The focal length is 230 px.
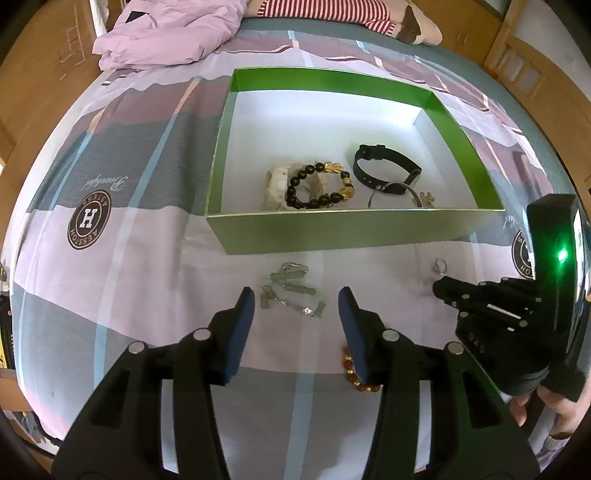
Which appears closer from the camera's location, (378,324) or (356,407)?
(378,324)

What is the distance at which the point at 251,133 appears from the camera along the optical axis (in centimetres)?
25.7

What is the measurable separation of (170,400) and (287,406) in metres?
0.101

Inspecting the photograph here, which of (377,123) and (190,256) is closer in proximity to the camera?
(190,256)

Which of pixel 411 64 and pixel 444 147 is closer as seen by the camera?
pixel 444 147

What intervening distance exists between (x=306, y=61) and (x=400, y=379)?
496 millimetres

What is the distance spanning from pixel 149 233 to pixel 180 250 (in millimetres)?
44

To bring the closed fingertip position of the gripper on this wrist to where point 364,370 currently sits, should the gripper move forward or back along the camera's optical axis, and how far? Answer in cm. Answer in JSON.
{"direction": "back", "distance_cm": 6.2}

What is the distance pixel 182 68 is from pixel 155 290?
44.8 cm

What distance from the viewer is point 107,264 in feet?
0.575

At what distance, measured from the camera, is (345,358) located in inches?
6.43

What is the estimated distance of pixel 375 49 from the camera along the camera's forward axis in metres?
0.449

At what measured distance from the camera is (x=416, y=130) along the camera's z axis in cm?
29.3

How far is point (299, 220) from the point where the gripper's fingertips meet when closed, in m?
0.046

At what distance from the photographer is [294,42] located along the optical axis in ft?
1.348

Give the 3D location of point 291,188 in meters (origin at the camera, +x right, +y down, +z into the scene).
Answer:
(-0.003, -0.044, 0.217)

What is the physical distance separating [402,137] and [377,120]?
0.044 meters

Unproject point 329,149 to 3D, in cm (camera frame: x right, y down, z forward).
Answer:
(4.0, -10.1, 25.5)

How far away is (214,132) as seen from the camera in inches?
10.03

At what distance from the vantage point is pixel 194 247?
192 millimetres

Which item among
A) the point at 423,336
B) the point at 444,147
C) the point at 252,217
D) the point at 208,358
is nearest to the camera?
the point at 208,358

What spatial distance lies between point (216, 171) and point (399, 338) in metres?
0.153

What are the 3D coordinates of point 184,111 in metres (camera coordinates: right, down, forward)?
(-0.161, -0.179, 0.265)

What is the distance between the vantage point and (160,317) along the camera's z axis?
16.3 centimetres

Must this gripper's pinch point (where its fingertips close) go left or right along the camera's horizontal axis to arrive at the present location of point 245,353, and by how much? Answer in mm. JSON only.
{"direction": "left", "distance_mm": 40}

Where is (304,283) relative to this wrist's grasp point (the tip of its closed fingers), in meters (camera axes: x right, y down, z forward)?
(0.008, 0.006, 0.059)

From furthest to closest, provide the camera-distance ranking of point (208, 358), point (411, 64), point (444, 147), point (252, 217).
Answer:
point (411, 64)
point (444, 147)
point (252, 217)
point (208, 358)
